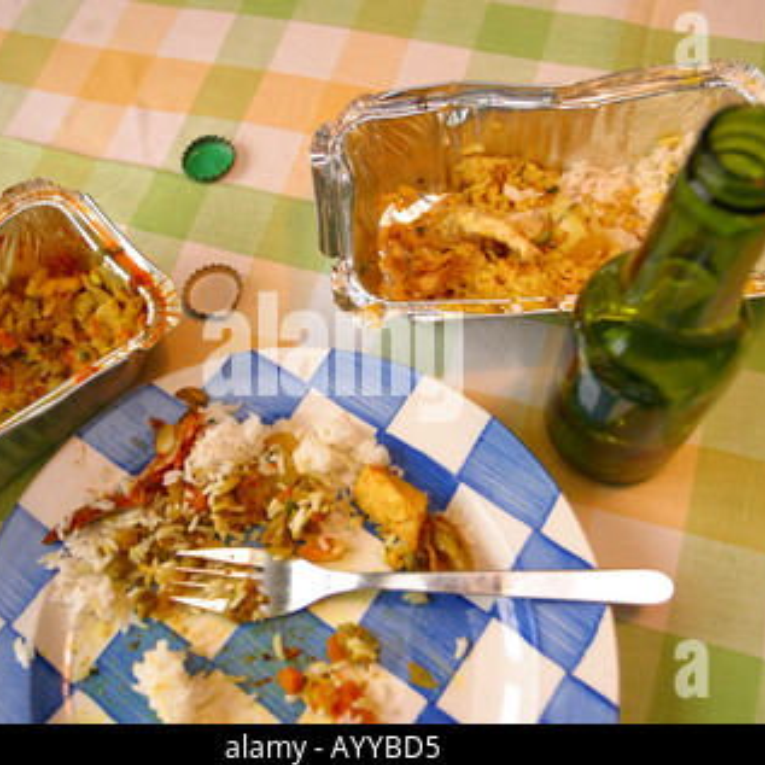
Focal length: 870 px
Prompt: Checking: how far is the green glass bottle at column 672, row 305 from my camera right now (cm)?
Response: 26.5

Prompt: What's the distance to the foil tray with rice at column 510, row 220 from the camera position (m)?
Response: 0.388

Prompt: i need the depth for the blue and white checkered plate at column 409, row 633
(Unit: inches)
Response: 13.0

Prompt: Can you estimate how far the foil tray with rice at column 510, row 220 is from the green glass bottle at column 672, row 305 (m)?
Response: 0.135

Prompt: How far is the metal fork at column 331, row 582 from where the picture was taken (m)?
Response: 0.334

